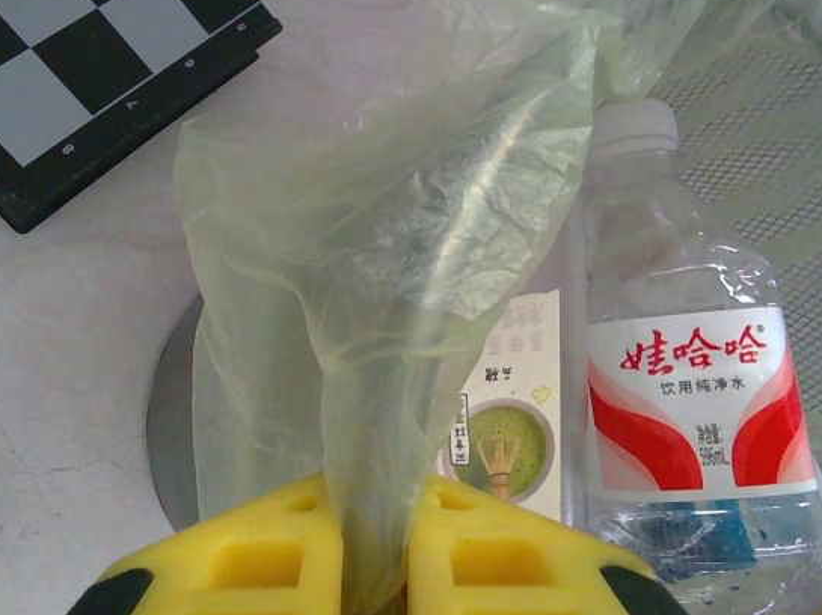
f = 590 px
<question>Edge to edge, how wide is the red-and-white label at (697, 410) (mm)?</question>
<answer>52</answer>
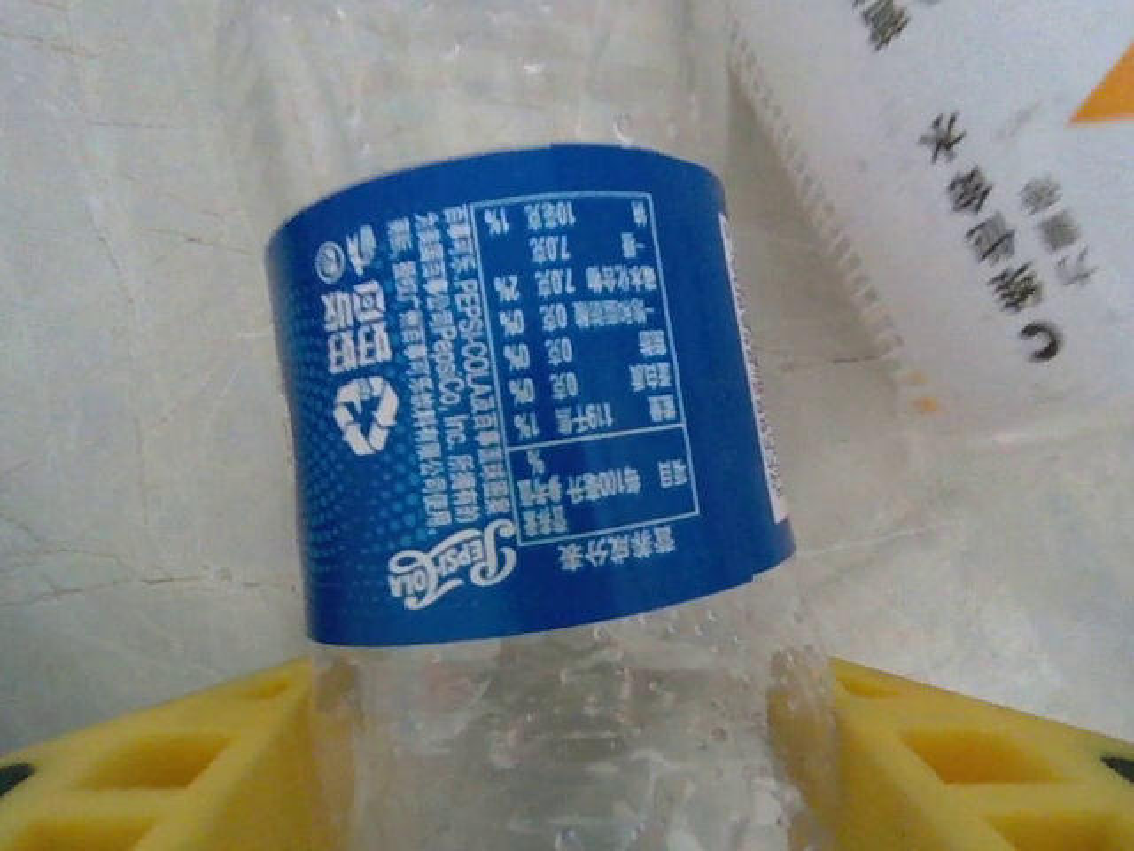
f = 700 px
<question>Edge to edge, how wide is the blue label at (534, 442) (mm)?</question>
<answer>48</answer>
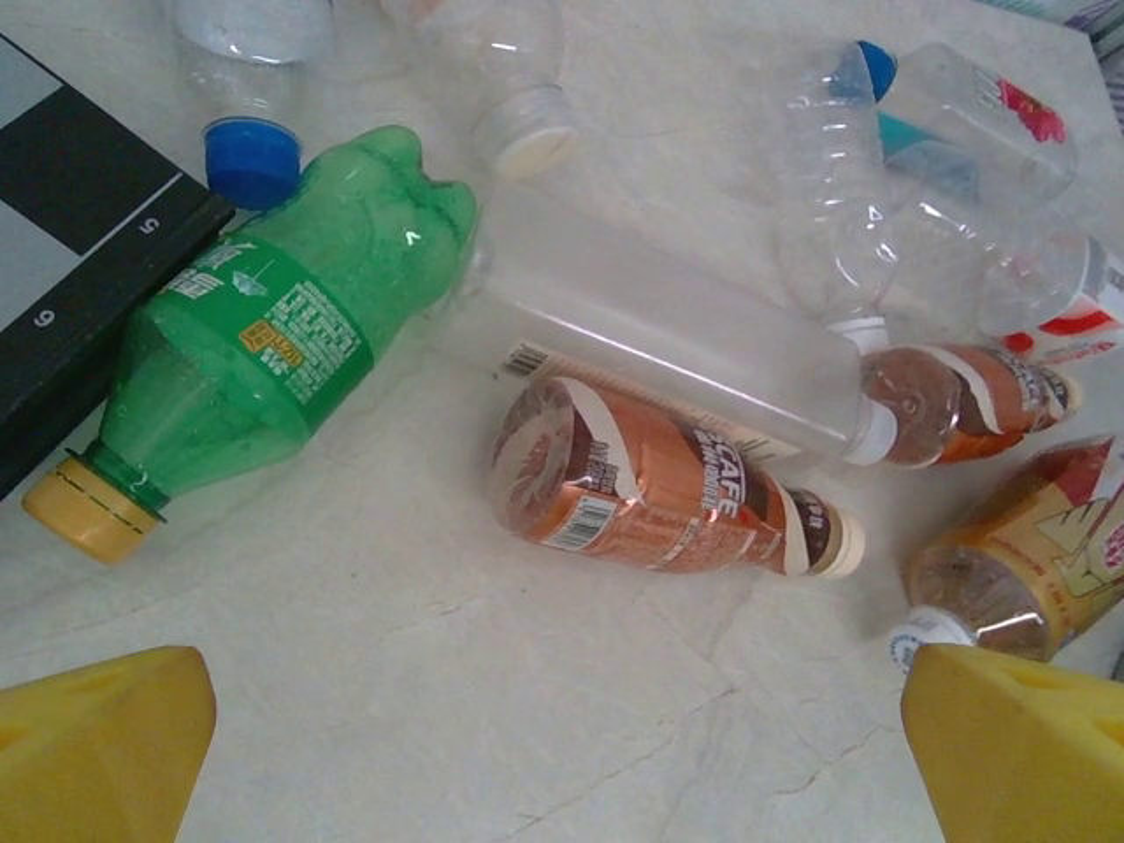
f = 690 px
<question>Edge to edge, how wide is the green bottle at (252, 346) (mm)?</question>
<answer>57</answer>
